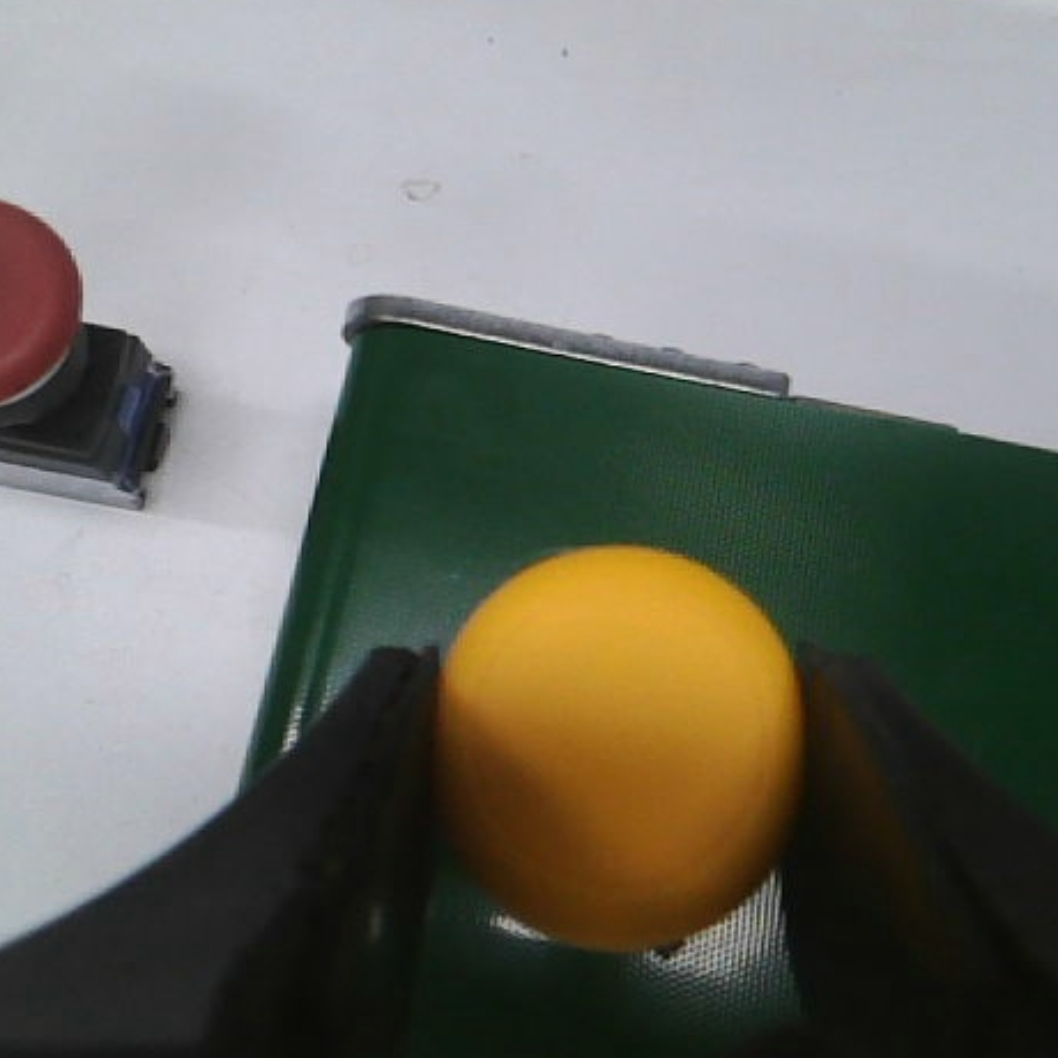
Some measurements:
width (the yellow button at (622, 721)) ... 3.7 centimeters
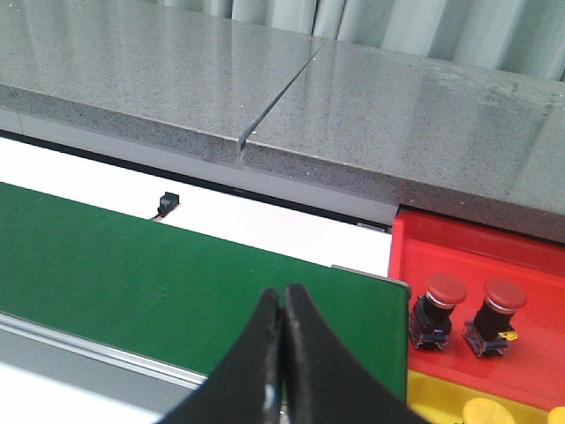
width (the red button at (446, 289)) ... 3.5 centimeters
